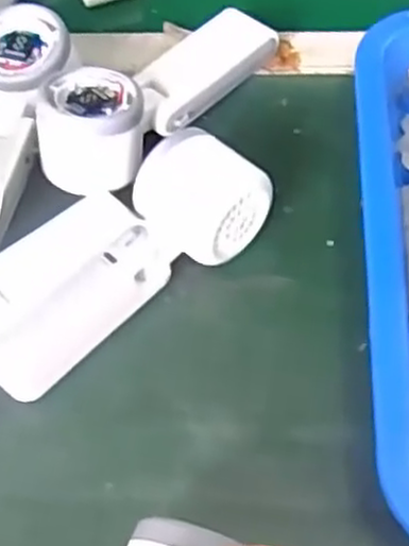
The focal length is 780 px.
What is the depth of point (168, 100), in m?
0.43
